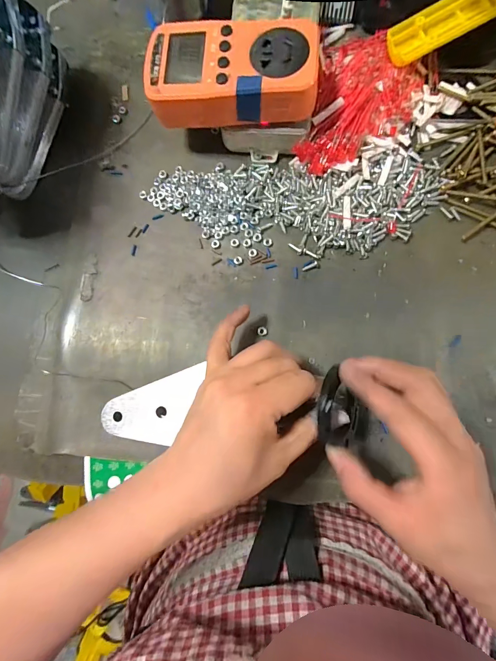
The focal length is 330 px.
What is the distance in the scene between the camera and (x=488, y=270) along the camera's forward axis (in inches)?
10.57

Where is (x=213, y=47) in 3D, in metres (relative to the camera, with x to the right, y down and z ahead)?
(-0.025, -0.207, 0.241)

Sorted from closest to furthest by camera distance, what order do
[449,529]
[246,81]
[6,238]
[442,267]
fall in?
[449,529]
[246,81]
[442,267]
[6,238]

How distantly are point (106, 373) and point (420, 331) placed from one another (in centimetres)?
25.6

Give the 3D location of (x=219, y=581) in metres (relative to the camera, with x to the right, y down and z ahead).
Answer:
(-0.023, 0.208, 0.272)

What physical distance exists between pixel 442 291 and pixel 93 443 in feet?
1.010

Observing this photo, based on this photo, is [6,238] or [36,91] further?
[6,238]

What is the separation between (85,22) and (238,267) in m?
0.304

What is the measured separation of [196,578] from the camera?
0.280m

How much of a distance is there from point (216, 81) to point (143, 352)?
0.210 m

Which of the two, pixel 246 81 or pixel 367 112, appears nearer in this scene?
pixel 246 81

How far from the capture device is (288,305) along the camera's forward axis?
0.273 m

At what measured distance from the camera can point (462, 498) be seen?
16.7cm

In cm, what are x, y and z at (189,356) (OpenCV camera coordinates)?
(-4.8, 2.1, 26.8)

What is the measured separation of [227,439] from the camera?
0.178m

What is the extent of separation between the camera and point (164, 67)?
0.246m

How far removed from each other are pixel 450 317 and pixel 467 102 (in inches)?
7.51

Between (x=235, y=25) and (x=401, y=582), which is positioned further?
(x=401, y=582)

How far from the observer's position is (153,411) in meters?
0.253

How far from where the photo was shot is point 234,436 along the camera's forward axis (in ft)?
0.578

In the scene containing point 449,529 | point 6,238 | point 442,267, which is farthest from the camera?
point 6,238

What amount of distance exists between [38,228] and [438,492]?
1.214 feet

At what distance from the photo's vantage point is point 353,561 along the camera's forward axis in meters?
0.267
